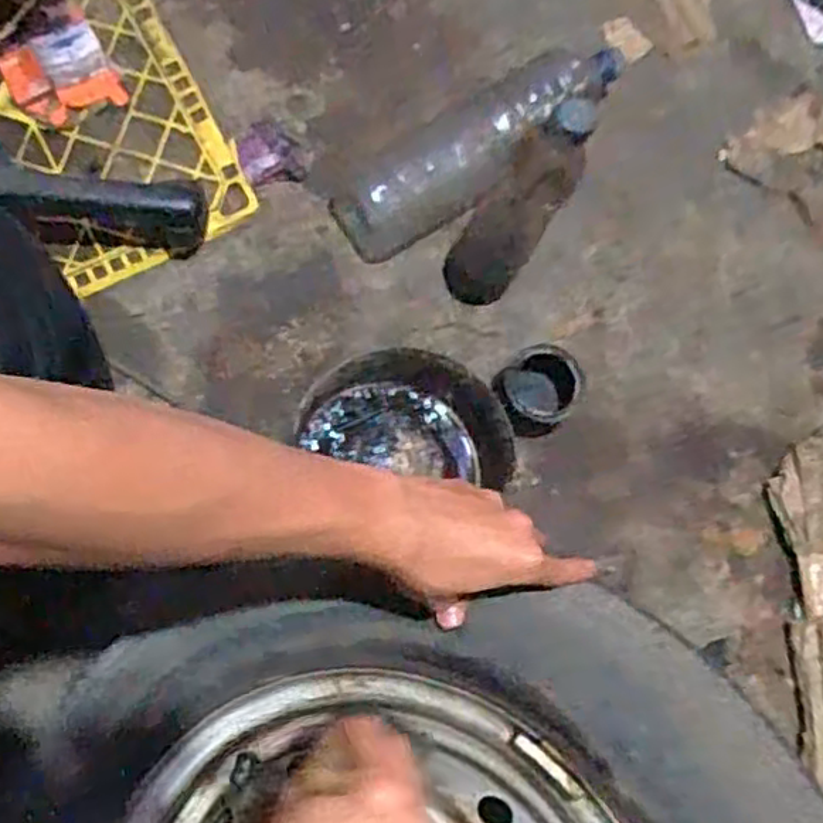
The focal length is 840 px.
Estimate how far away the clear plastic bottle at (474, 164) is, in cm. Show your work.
Endpoints: (347, 240), (612, 49)
True size ~ 32.2 cm
Apparent size = sqrt((612 - 347)**2 + (240 - 49)**2) = 327 px
Distance = focal length * true size / apparent size = 840 * 32.2 / 327 = 82.7 cm
